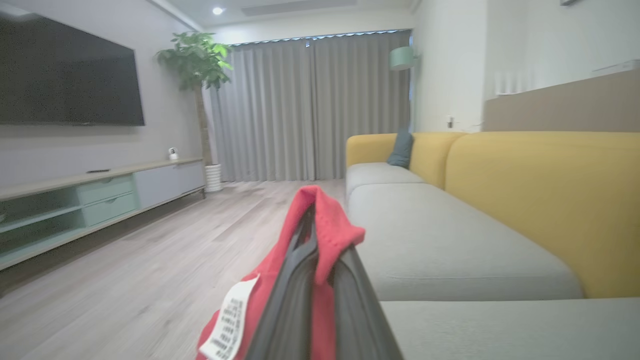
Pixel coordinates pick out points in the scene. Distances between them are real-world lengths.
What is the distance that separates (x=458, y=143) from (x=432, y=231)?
0.917 m

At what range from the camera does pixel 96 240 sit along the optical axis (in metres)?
1.814

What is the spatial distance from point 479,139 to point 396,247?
35.52 inches

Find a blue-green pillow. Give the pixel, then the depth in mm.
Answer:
(401, 149), 2446 mm

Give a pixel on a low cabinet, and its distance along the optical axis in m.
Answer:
[100, 194], 1.687 m

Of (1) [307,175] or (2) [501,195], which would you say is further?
(1) [307,175]

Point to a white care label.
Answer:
(230,319)

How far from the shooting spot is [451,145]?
159.7cm

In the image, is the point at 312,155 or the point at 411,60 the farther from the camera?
the point at 312,155

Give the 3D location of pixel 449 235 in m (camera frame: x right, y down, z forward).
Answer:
(0.415, 0.143, 0.779)

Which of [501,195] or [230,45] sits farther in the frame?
[230,45]

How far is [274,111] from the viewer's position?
3.807 meters

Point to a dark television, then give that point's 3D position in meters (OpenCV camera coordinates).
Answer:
[65,75], at (-1.846, -0.839, 1.666)

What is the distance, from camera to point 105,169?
6.584ft

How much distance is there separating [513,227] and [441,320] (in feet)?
2.403

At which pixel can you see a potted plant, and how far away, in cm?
(195,60), 284.8 cm

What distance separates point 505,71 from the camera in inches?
64.71

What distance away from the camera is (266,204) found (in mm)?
2634

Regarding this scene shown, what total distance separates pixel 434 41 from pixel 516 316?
2.960 m

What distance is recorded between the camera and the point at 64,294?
116.2 cm

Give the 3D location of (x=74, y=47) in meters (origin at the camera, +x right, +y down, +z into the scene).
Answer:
(-1.851, -1.078, 1.722)

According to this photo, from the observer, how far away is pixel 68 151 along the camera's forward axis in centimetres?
179.1
